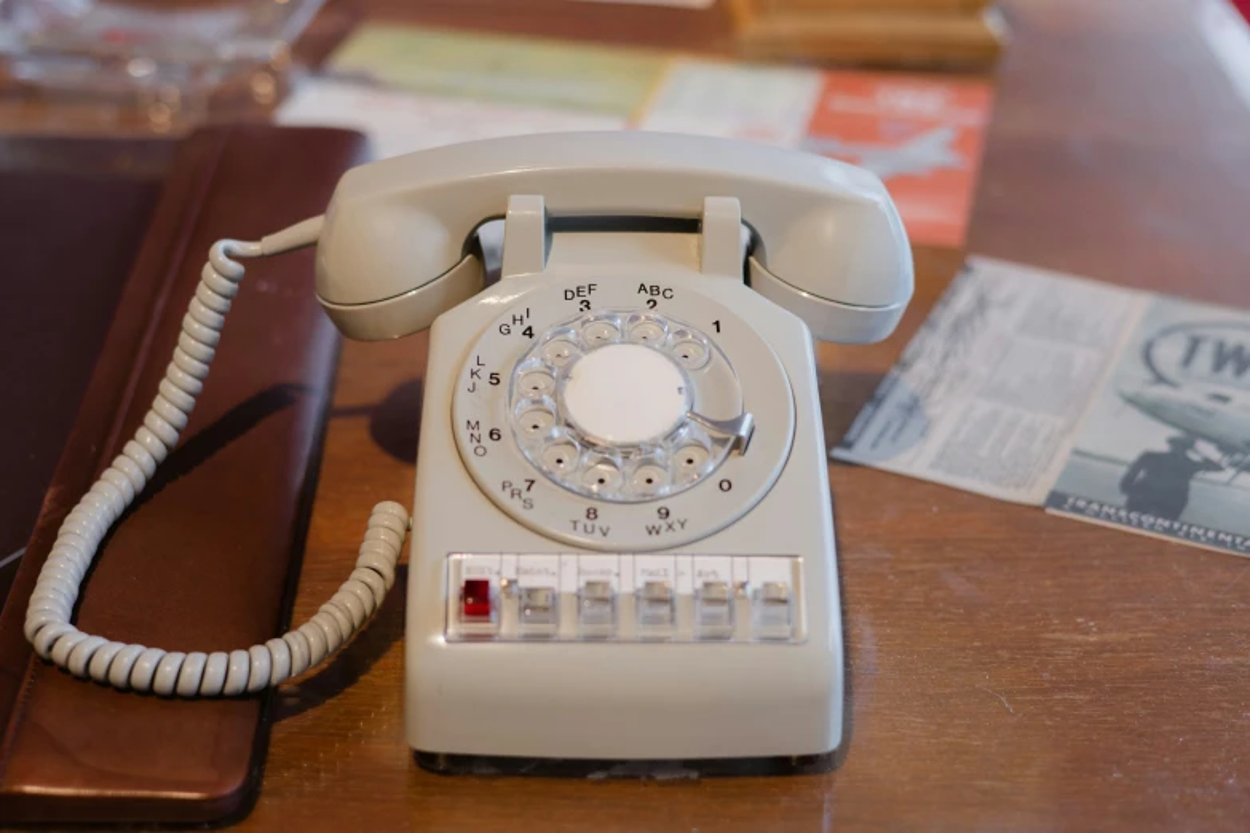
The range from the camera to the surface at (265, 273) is eight hundred thirty-three millimetres.
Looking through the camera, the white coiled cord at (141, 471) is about seven hundred nine millimetres away.
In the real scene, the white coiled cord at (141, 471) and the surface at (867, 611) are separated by two hundred eighty-six millimetres, point to point.
